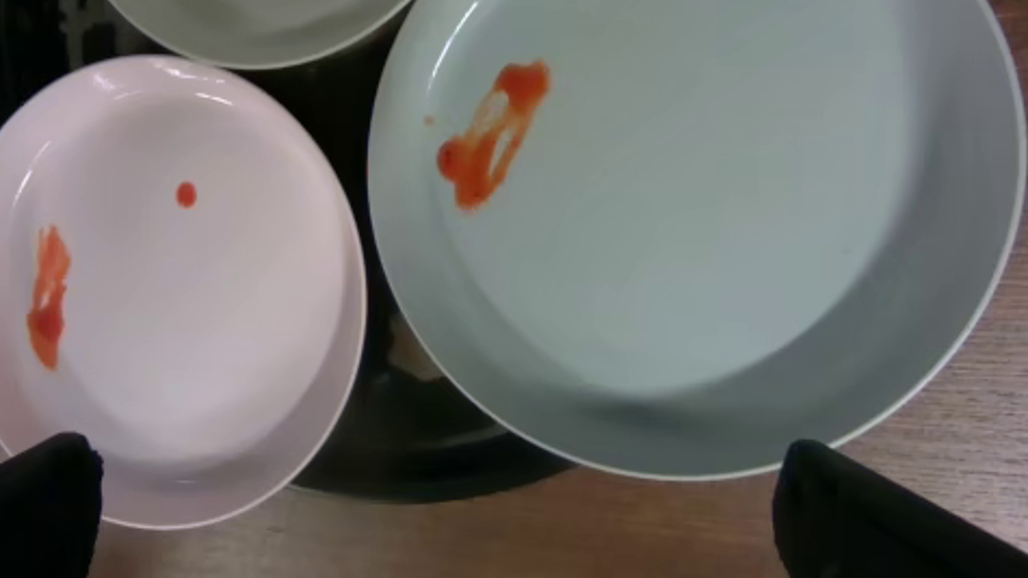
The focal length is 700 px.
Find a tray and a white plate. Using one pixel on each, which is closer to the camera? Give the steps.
Tray: at (418, 449), depth ≈ 28.2 cm
White plate: at (710, 284), depth ≈ 22.9 cm
Compare the depths: 22.9 < 28.2
Closer: white plate
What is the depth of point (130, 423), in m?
0.306
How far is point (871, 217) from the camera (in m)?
0.204
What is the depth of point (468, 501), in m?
0.282
